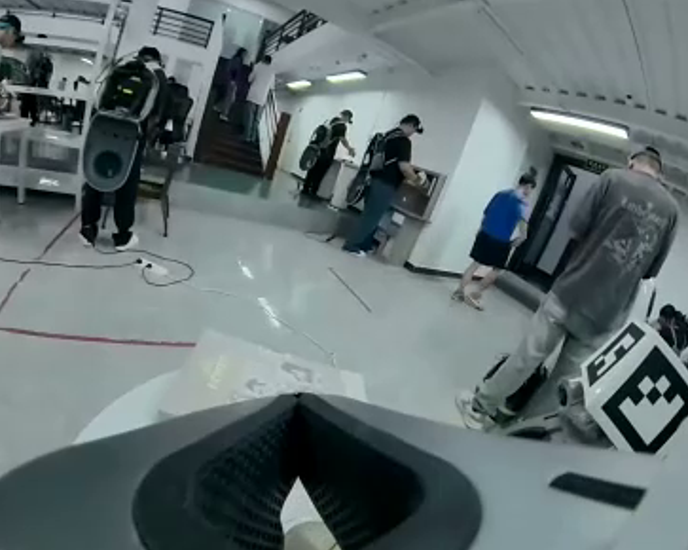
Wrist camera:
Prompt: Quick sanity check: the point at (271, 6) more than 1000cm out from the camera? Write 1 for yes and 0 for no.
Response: 0

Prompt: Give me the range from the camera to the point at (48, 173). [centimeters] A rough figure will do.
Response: roughly 173cm

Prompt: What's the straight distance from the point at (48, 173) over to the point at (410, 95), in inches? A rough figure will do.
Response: roughly 183in

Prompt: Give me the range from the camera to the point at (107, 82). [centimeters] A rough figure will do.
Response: roughly 106cm

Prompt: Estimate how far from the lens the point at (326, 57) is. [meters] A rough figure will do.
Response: roughly 4.13m

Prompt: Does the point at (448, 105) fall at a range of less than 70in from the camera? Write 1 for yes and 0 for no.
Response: 0

